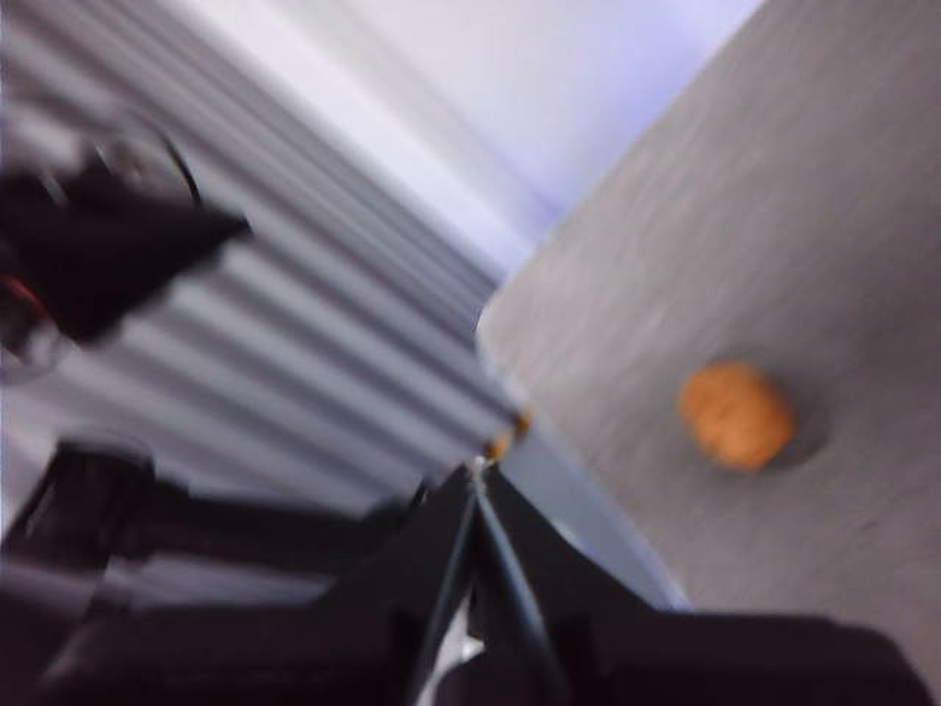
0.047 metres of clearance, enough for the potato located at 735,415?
No.
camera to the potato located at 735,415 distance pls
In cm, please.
45.4 centimetres.
